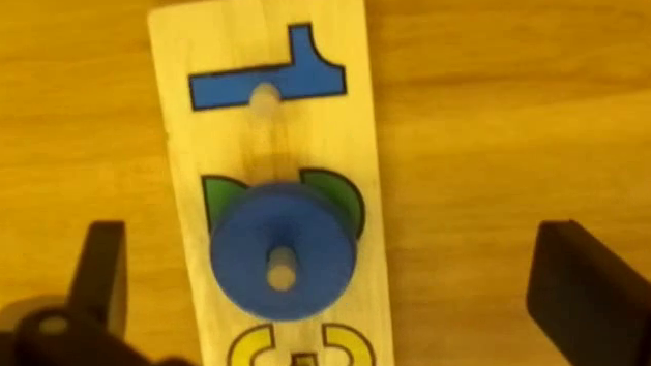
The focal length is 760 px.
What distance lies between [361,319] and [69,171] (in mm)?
93

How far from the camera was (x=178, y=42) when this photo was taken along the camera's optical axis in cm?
19.1

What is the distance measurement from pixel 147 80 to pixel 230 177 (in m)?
0.04

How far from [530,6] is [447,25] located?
0.066 ft

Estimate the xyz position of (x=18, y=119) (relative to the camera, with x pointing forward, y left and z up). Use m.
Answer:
(0.204, 0.087, 0.018)

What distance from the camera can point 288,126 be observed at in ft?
0.65

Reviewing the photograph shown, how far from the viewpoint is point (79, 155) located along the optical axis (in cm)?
20.8

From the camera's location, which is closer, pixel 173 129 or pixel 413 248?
pixel 173 129

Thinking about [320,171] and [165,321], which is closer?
[320,171]

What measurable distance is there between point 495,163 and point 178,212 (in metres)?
0.09

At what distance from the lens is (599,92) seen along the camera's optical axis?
0.21 m

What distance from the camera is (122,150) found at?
0.21 m

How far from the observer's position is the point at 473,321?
229mm

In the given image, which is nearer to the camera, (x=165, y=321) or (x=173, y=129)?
(x=173, y=129)

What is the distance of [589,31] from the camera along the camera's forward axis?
20.2 centimetres

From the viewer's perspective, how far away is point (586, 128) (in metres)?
0.21

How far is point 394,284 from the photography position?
0.736 feet

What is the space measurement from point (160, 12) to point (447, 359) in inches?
5.11

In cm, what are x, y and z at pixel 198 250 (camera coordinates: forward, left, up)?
(21.0, 3.6, -1.9)

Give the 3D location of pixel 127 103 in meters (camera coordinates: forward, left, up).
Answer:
(0.204, 0.055, 0.022)

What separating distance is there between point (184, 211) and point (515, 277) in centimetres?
9.4
